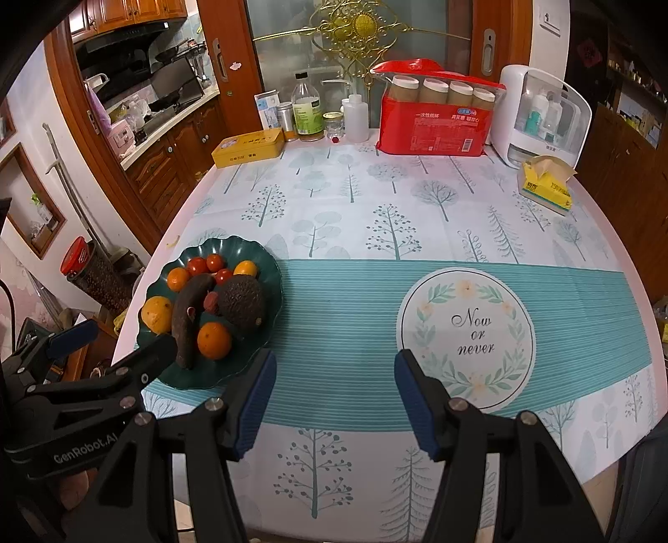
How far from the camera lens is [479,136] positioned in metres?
0.464

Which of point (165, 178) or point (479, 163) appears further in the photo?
point (165, 178)

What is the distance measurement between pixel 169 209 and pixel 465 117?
1.516 metres

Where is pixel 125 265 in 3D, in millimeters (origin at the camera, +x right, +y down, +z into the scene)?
(-1206, -128, 1099)

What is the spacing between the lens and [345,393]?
0.262 meters

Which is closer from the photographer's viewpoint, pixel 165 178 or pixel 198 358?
pixel 198 358

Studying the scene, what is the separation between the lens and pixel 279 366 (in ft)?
0.932

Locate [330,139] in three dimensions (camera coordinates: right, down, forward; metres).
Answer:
(-0.013, -0.393, 0.598)

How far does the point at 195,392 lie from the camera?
0.268 m

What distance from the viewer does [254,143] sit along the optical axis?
535 millimetres

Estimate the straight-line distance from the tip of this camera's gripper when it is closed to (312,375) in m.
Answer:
0.161

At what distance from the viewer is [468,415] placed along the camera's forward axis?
69 mm

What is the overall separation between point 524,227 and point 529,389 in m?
0.306

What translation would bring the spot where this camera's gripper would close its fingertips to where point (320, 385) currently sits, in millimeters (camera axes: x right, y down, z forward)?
(-17, 72, 139)

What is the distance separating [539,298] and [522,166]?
35.9 centimetres

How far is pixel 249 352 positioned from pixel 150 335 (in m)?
0.169

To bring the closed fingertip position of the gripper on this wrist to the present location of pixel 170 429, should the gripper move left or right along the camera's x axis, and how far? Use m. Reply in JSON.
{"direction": "left", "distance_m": 0.058}

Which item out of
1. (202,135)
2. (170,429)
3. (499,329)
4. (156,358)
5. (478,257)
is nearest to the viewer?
(170,429)

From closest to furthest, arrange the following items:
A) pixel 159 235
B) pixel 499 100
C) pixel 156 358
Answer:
1. pixel 156 358
2. pixel 499 100
3. pixel 159 235

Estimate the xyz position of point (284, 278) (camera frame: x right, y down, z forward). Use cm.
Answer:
(-7.0, -1.2, 35.3)

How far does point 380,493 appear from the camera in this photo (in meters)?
0.196

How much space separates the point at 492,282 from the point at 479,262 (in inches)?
1.48

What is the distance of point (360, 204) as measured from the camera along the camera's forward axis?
430 mm

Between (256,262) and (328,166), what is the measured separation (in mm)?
297

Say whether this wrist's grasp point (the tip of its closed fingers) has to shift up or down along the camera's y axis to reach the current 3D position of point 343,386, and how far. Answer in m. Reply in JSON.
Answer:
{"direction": "down", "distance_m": 0.073}

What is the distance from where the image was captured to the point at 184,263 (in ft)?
1.197

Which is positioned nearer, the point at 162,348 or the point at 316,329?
the point at 162,348
